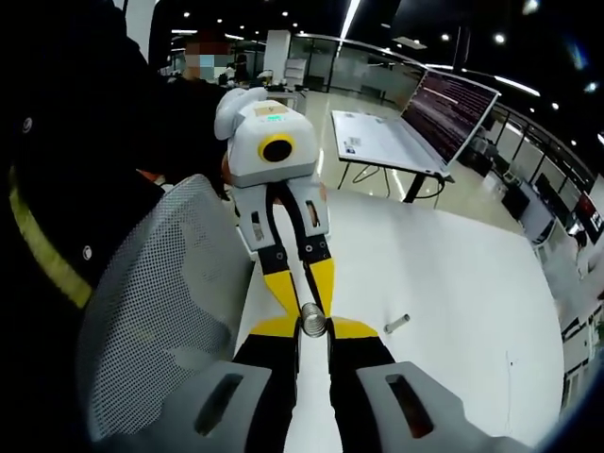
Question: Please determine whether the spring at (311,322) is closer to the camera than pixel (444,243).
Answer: yep

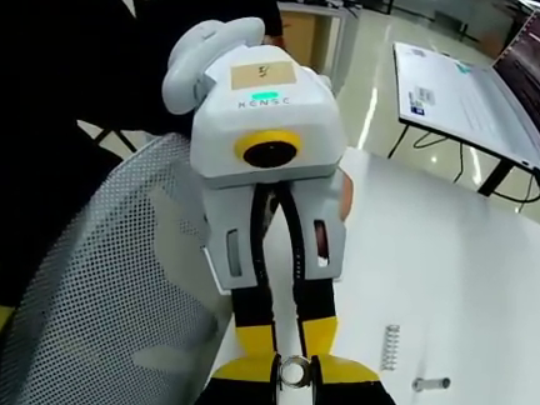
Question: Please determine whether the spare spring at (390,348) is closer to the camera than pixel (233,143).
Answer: nope

